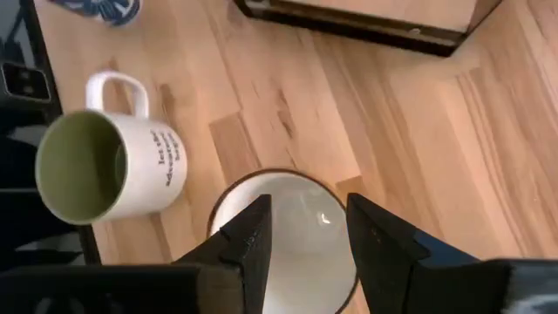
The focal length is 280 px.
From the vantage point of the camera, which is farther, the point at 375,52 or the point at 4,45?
the point at 4,45

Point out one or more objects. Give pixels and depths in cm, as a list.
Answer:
- cream mug (153, 167): 24.6 cm

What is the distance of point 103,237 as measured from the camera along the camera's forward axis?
32.9 centimetres

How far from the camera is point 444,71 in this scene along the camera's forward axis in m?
0.25

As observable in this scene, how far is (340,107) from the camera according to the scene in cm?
26.9

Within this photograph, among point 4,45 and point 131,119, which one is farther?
point 4,45

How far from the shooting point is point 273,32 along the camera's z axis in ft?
0.94

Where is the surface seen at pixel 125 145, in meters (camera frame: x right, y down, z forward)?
(-0.125, -0.009, 0.220)

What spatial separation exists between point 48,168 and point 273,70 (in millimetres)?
221

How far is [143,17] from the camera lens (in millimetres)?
324

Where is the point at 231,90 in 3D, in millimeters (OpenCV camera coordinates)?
(-55, -70, 296)

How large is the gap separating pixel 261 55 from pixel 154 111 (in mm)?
136

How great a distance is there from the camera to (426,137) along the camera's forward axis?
0.821ft

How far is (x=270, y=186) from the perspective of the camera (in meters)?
0.27

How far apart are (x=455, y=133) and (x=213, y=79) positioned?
0.788 ft

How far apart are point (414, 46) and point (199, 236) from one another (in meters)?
0.28

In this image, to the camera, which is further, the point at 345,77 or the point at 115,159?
the point at 115,159

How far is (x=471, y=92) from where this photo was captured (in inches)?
9.55
